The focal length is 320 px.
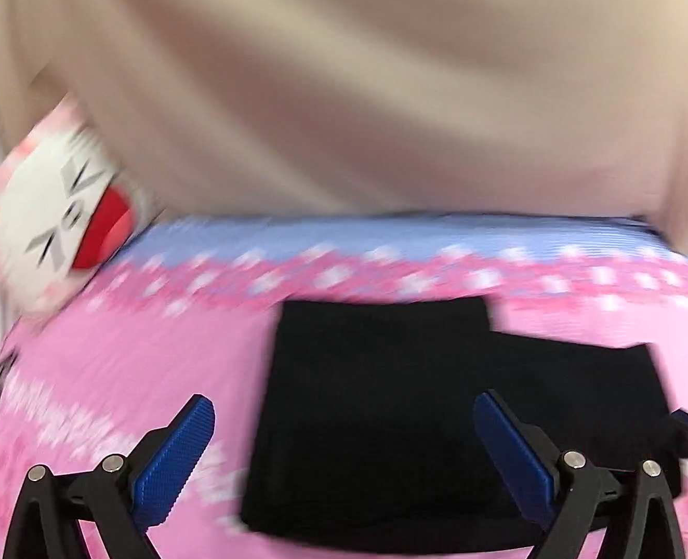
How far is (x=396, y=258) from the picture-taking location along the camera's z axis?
1.438 ft

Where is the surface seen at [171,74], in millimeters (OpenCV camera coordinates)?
(-230, -283, 321)

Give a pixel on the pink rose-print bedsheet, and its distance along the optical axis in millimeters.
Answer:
(110,369), 310 millimeters

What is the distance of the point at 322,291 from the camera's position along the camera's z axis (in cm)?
39.6

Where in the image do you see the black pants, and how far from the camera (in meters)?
(375, 421), 0.242 meters

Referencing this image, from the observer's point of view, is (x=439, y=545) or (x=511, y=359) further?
(x=511, y=359)

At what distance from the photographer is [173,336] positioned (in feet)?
1.151

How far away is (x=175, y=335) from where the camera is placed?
0.352 metres

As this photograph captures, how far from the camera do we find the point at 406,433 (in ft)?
0.762

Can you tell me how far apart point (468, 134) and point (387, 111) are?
9.3 centimetres

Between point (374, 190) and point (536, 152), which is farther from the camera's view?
point (374, 190)

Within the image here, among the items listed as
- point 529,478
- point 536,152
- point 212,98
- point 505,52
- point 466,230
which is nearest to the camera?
point 529,478

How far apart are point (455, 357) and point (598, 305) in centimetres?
24.5

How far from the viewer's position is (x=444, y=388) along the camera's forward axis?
25.9 centimetres

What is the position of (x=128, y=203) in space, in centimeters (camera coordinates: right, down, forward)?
(-40.8, -15.2, 49.6)

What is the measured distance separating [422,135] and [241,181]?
280 mm

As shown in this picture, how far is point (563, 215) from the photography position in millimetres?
405

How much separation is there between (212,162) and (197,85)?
13.0 centimetres

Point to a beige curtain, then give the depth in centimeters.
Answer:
(370, 93), 30.1 centimeters

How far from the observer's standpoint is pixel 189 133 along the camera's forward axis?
0.399 m
